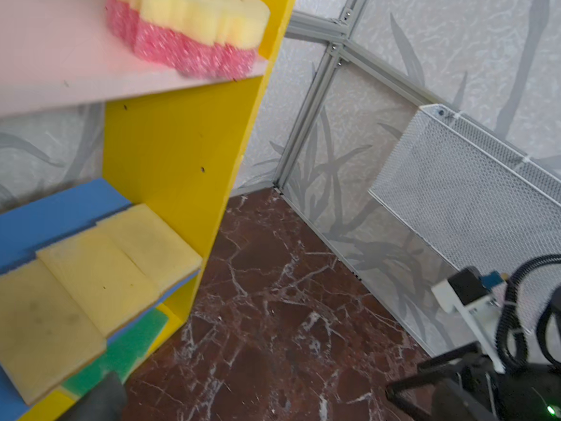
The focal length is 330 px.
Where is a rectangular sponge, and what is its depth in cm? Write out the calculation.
Location: (40, 334)
Edges: (0, 275), (68, 375)
Apparent span = sqrt((68 - 0)^2 + (375 - 275)^2) = 121 px
Real span ≈ 11.6 cm
Distance = focal length * real span / apparent span = 330 * 11.6 / 121 = 31.6 cm
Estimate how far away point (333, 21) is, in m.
0.671
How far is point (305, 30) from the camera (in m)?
0.630
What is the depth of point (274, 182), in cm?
91.9
